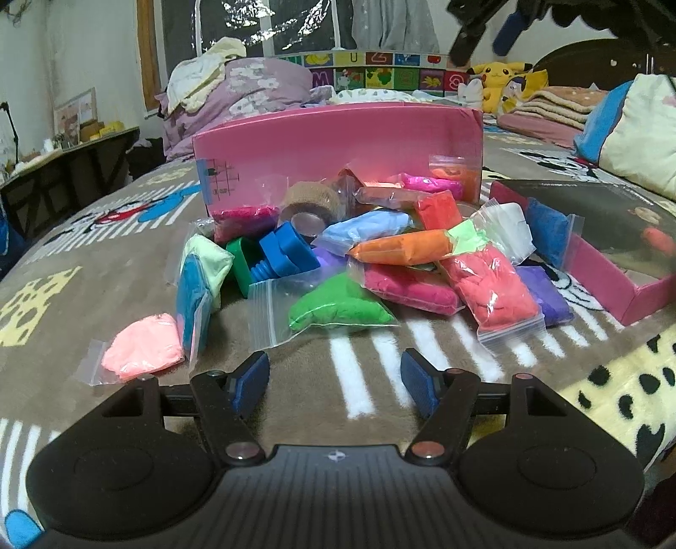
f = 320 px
1. Along the viewing direction, how far away is the spot at 93,338 in m?
0.17 metres
2. For this image, is the camera closer to the spot at 226,30 or not, when compared with the spot at 344,206? (Y/N)
N
3. Between the spot at 226,30 and the spot at 259,127, what's the distance in m?
1.71 metres
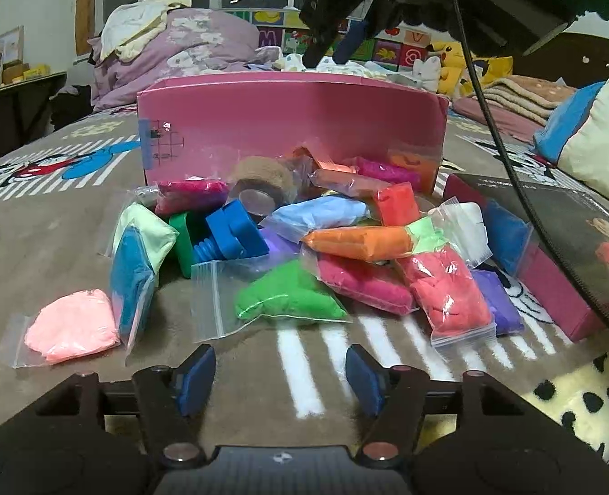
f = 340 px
4. Along the viewing direction, how far away is the spot at 117,119 in m?
0.74 metres
5. For this image, is the camera closer to the spot at 375,334 or not, when compared with the spot at 121,142? (Y/N)
Y
6. Between the spot at 375,334 and the spot at 172,328, what's the distance in m?
0.11 metres
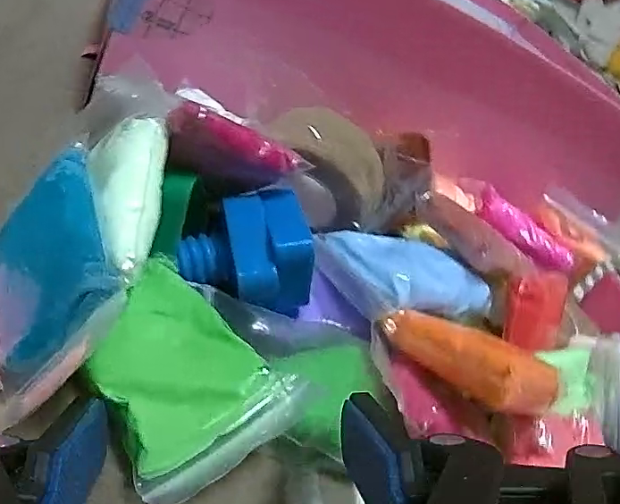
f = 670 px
7. Along the viewing direction, how far away is the spot at 119,232 in m?
0.16 metres
8. For this image, is the camera closer to the spot at 131,121 or not, when compared with the spot at 560,302? (Y/N)
Y
9. Between the spot at 102,365 and the spot at 560,302, what's the distance in m?
0.17 metres
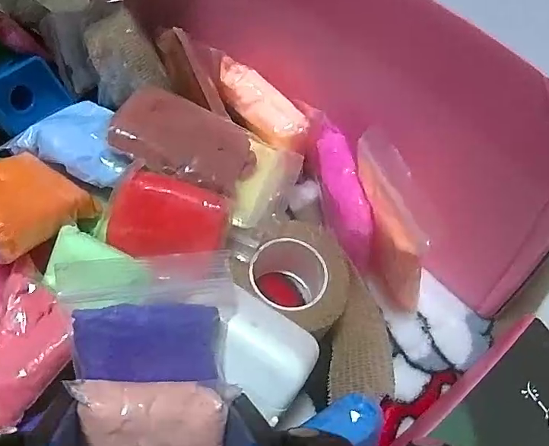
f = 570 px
10. Along the viewing direction, how far away is the spot at 225,135 in m?
0.21 metres
11. For this image, is the camera closer to the spot at 14,58 or not, when compared with the spot at 124,371? (Y/N)
N
12. Between the spot at 225,135 and the spot at 449,90, what's the distance in m?
0.08 metres
